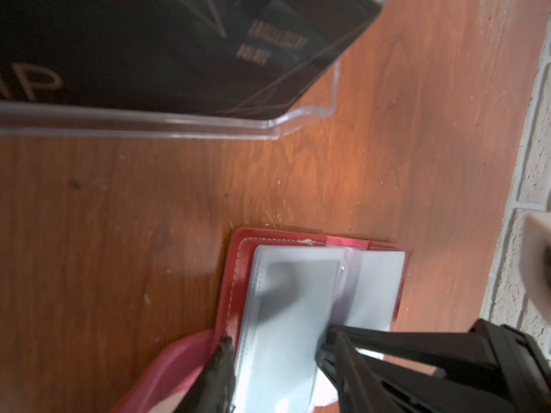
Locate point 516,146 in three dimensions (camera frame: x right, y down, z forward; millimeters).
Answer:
(444, -103, 409)

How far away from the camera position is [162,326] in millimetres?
85

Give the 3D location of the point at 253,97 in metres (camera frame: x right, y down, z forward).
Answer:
(-0.006, -0.029, 0.069)

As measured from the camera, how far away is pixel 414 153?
0.181 metres

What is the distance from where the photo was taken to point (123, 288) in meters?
0.076

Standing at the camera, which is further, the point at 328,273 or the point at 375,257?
the point at 375,257

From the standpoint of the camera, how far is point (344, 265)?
13.5cm

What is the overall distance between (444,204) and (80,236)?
288 millimetres

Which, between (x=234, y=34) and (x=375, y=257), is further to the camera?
(x=375, y=257)

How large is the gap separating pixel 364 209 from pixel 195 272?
0.110 metres

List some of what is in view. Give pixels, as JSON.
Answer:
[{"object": "tray", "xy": [176, 121]}]

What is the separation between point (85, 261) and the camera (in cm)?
7.0

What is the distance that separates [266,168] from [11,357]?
0.093 m

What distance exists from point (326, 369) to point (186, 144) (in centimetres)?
12.7

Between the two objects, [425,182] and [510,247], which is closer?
[425,182]

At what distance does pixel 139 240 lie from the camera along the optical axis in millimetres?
77

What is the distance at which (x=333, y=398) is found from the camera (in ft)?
0.477

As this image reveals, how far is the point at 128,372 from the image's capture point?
8.0 cm
